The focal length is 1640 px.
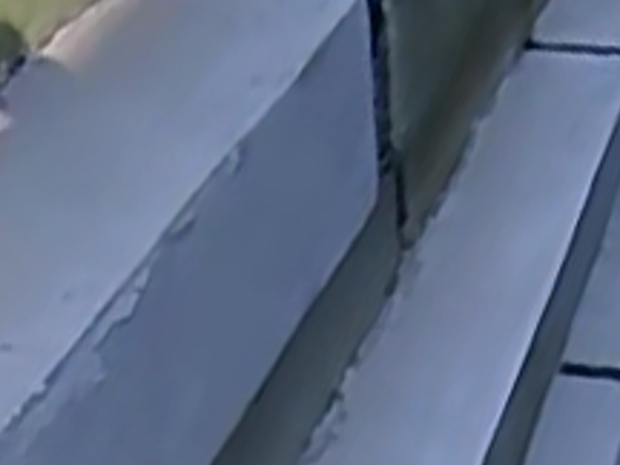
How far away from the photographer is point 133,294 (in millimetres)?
373

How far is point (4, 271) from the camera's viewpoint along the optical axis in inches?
14.83

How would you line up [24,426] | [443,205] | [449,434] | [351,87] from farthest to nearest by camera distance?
1. [443,205]
2. [449,434]
3. [351,87]
4. [24,426]

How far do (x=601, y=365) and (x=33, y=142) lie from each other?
0.947 m

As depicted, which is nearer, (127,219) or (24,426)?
(24,426)

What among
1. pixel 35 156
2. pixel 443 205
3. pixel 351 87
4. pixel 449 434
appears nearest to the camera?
pixel 35 156

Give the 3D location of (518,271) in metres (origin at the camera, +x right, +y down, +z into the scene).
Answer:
(0.117, 0.022, 0.914)

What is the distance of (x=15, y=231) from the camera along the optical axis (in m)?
0.397

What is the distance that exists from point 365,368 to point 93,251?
1.502 feet

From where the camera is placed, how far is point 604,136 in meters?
1.029

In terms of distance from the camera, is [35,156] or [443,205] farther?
[443,205]

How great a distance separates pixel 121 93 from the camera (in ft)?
1.531

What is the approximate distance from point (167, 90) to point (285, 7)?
0.207 ft

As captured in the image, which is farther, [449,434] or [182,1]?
[449,434]

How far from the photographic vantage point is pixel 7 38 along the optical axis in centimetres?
47.7

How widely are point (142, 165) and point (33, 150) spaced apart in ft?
0.104

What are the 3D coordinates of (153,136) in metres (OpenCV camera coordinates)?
(-0.042, -0.026, 0.441)

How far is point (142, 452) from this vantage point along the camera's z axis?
387 millimetres

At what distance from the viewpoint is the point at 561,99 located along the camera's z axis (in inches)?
42.61

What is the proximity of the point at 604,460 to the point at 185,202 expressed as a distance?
936 millimetres

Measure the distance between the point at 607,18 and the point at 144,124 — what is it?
31.38 inches

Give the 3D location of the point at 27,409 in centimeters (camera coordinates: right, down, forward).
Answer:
(-5.7, 3.6, 33.3)

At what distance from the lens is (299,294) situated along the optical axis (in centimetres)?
48.7
